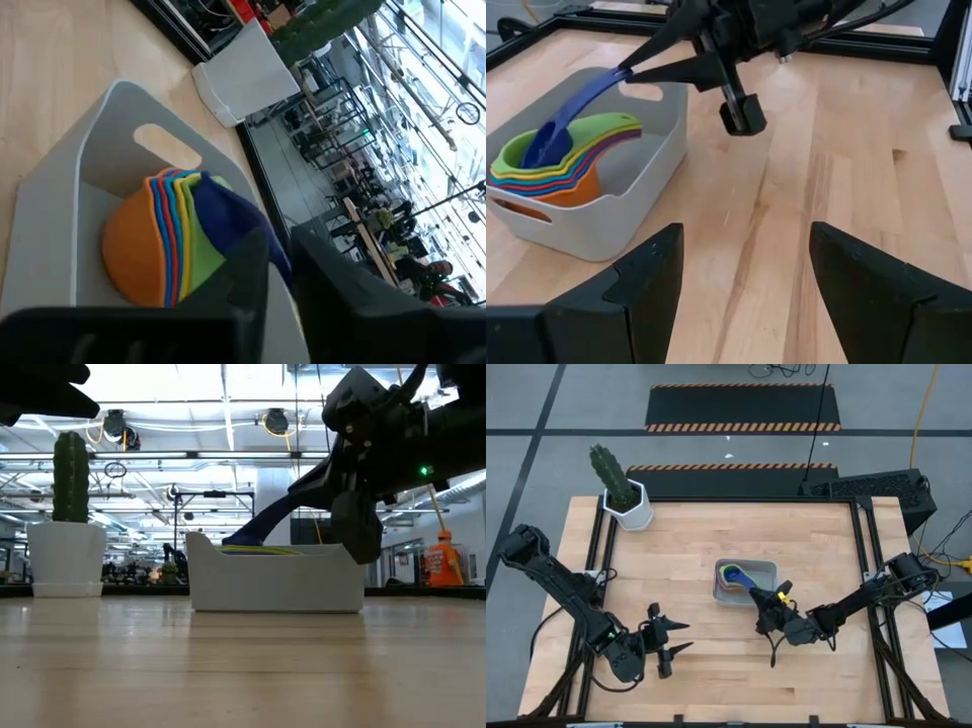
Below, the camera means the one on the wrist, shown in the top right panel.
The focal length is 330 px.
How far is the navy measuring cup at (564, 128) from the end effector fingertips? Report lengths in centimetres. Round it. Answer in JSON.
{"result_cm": 23}
